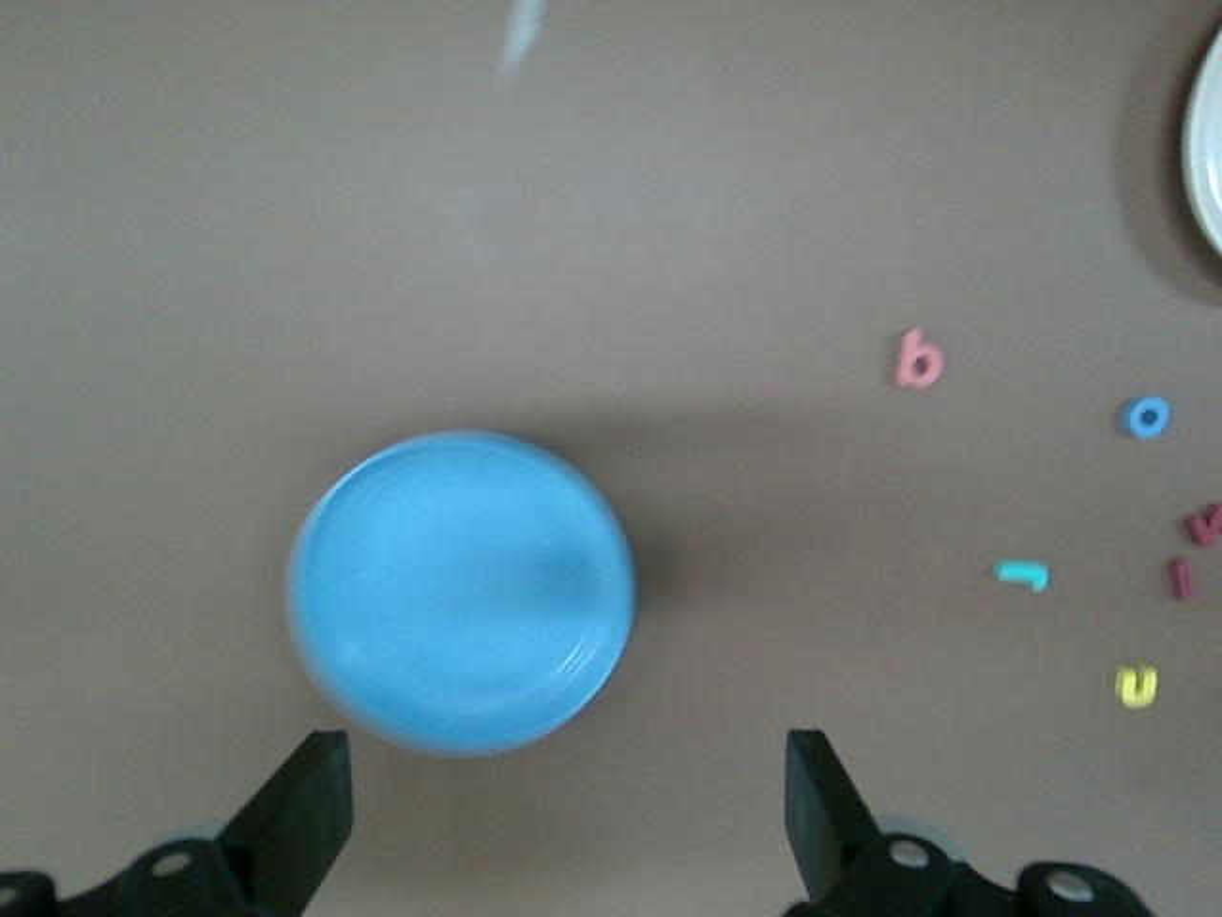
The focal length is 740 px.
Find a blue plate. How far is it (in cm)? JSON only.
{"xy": [461, 572], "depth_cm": 45.3}
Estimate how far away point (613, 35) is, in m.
0.40
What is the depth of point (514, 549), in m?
0.45
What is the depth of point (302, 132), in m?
0.40
